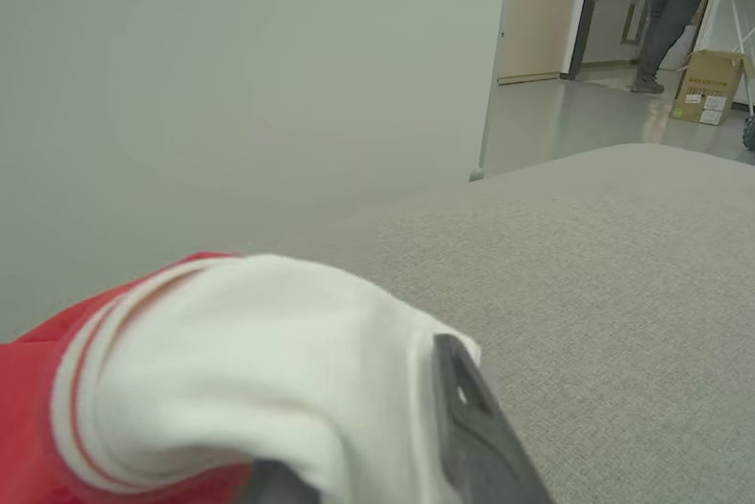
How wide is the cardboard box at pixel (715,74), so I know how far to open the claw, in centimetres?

28

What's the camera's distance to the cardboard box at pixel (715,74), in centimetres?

249

